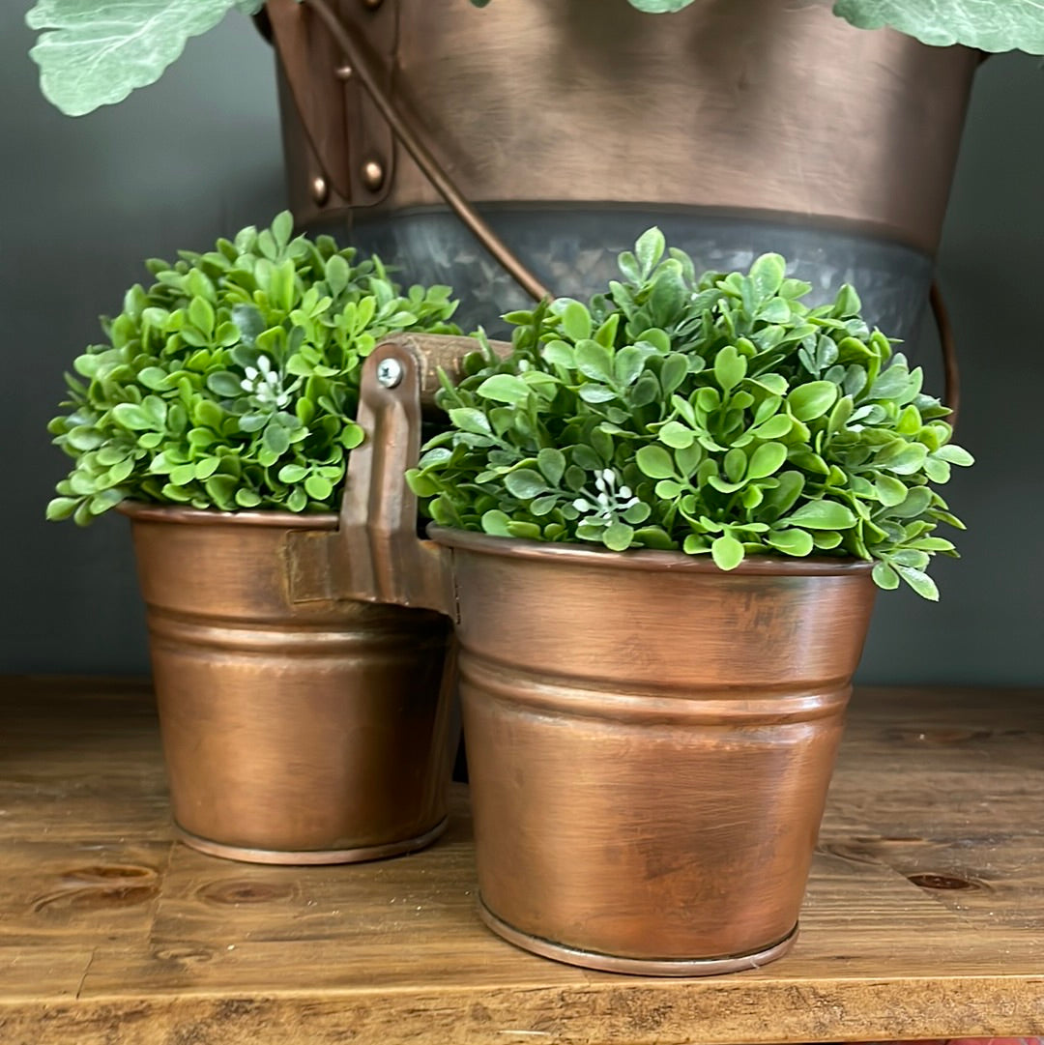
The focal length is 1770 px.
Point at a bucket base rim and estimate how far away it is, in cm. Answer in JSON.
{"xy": [635, 963], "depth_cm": 46.5}
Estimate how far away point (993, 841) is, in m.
0.588
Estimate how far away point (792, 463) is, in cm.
45.2
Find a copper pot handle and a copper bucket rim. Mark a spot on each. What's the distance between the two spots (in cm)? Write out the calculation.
Copper pot handle: at (383, 482), depth ~ 52.3 cm
Copper bucket rim: at (641, 558), depth ~ 44.3 cm
Offset in the image plane ~ 7.4 cm
Depth offset = 52.3 - 44.3 = 8.0 cm
Distance = sqrt(offset in the image plane**2 + depth offset**2) = sqrt(7.4**2 + 8.0**2) = 10.9 cm
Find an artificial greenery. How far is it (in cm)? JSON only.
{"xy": [700, 425], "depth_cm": 44.5}
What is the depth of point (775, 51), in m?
0.559
